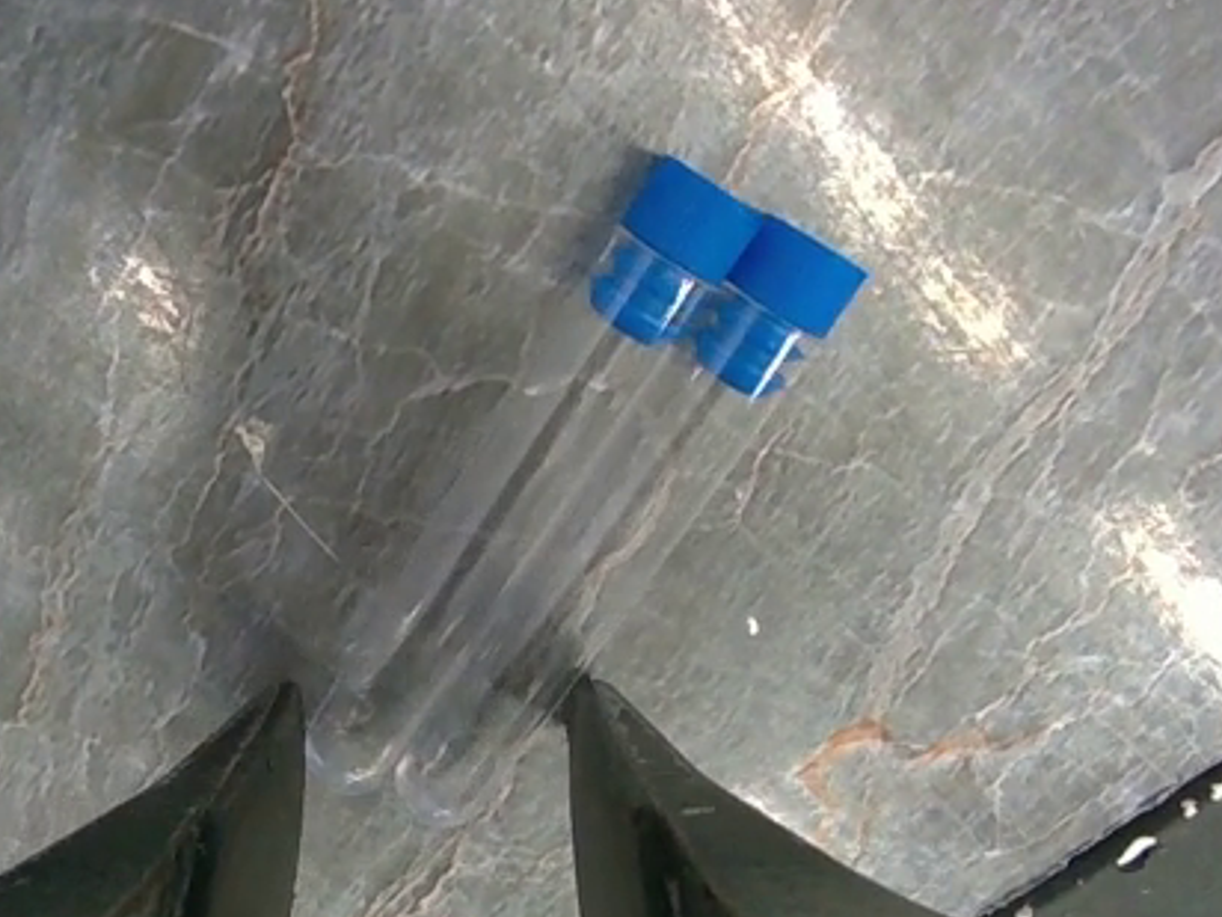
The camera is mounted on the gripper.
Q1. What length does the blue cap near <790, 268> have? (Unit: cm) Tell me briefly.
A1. close to 1.3 centimeters

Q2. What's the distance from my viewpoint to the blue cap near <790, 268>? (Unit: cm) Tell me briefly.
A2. I'd estimate 12.3 centimeters.

